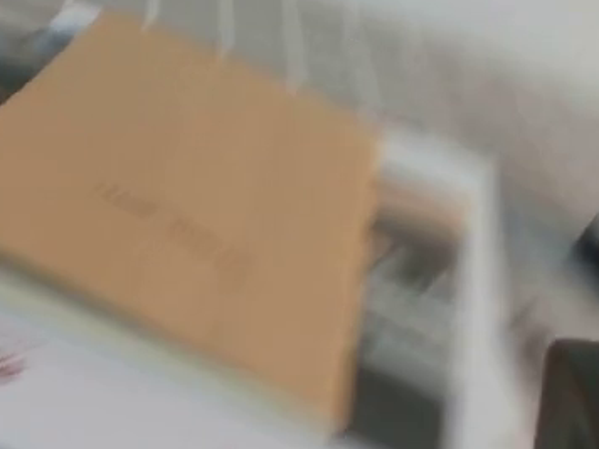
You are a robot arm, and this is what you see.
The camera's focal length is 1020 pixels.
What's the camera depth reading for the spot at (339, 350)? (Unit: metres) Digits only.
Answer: 0.311
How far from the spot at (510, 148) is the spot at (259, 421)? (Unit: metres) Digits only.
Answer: 0.417
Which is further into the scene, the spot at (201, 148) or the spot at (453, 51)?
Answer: spot at (453, 51)
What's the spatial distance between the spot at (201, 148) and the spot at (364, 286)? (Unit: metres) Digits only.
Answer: 0.077
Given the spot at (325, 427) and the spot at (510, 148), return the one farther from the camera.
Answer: spot at (510, 148)
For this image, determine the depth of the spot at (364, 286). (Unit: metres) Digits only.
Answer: 0.362
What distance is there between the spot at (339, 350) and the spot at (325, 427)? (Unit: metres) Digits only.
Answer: 0.033
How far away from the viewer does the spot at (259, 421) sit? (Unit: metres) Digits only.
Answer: 0.279
